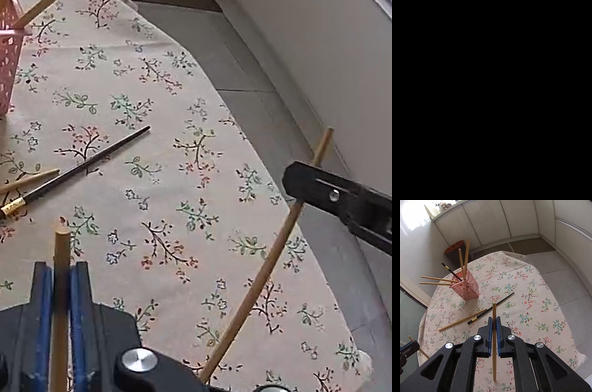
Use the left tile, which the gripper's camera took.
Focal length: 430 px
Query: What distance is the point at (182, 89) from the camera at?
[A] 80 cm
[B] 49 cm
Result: B
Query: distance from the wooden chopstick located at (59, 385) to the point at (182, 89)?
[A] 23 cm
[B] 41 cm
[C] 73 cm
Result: B
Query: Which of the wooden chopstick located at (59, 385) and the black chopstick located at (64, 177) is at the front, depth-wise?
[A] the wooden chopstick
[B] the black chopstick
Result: A
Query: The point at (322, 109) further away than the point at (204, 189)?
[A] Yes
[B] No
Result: A
